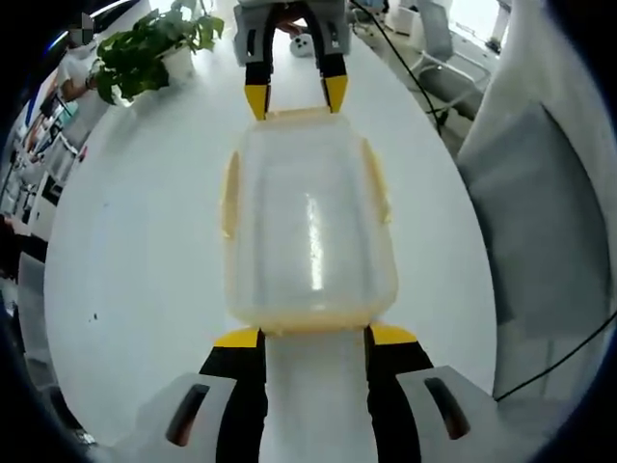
**When you look at this photo, can you tell me which of the two, the point at column 275, row 75 or the point at column 361, row 123, is positioned farther away from the camera that took it?**
the point at column 275, row 75

**How far does the camera sit from the point at column 352, row 151 (centimetres)?**
approximately 22.9cm

**Checking: how far is the point at column 458, row 364 from my camera right now (centimetres)?**
approximately 14.8cm

**Give me the range from the camera to the point at column 294, row 164. Measure in centimetres.**
approximately 22.3cm

